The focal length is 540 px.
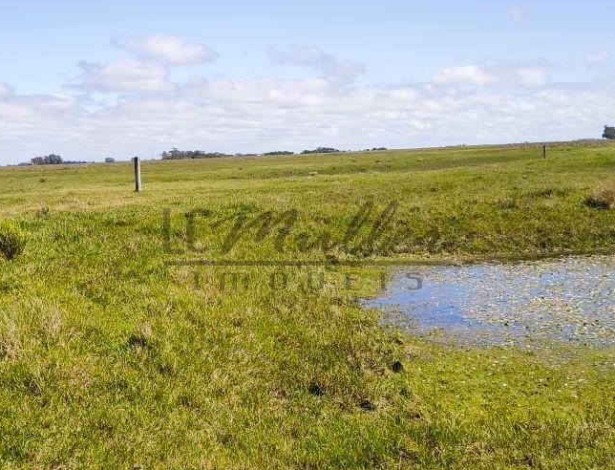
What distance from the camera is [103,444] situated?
791 cm

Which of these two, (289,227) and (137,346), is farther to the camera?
(289,227)

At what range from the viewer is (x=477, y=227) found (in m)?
28.9

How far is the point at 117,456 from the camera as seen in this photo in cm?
772

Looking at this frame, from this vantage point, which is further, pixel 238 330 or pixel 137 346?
pixel 238 330

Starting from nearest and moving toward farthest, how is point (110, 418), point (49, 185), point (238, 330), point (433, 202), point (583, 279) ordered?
point (110, 418), point (238, 330), point (583, 279), point (433, 202), point (49, 185)

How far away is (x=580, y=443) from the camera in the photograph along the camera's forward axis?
26.8 ft

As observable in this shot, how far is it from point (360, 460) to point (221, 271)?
40.0ft

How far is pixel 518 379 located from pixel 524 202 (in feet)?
79.0

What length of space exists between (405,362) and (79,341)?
713cm

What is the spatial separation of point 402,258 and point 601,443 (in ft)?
57.9

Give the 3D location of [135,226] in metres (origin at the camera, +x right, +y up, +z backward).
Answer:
(-8.13, 0.36, -25.55)

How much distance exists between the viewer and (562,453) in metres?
7.90

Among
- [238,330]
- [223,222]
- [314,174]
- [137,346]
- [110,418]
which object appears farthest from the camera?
[314,174]

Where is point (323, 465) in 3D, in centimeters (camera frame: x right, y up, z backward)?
(24, -346, -787)

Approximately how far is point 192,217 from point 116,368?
18.5 metres

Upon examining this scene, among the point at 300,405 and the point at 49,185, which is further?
the point at 49,185

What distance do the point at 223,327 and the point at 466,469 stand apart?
712cm

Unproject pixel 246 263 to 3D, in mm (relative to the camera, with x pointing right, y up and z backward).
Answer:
(-2425, -1141, -21532)

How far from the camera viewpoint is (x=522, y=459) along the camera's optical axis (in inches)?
312

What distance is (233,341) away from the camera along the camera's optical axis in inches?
487

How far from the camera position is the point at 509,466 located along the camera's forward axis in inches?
303

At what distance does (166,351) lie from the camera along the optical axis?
11.1 m
